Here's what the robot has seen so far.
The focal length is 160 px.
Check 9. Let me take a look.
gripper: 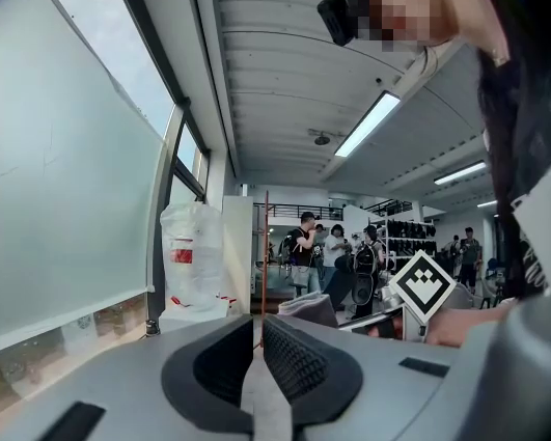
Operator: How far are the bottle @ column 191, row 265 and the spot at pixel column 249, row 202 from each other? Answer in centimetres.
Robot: 158 centimetres
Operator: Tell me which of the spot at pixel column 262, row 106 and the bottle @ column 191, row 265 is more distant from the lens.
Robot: The spot at pixel column 262, row 106
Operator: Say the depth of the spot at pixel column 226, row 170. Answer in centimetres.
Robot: 226 centimetres
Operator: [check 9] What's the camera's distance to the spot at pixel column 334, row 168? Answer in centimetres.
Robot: 296 centimetres
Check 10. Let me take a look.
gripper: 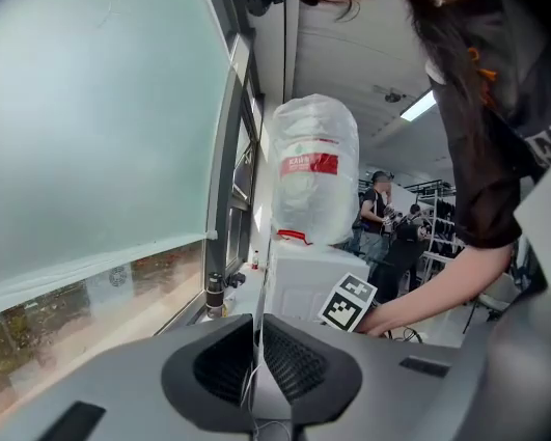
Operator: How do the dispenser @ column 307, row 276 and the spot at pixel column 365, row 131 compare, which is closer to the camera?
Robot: The dispenser @ column 307, row 276
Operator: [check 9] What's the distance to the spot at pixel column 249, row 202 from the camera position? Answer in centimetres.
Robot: 207 centimetres
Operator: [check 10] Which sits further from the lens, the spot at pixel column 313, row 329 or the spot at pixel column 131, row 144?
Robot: The spot at pixel column 131, row 144
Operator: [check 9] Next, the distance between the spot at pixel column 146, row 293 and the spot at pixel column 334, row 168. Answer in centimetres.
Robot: 334 centimetres
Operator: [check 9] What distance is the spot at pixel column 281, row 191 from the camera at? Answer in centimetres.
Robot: 377 centimetres
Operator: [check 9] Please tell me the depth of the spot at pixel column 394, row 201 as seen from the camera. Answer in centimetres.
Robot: 387 centimetres
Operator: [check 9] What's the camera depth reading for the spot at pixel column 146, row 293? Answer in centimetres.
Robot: 86 centimetres
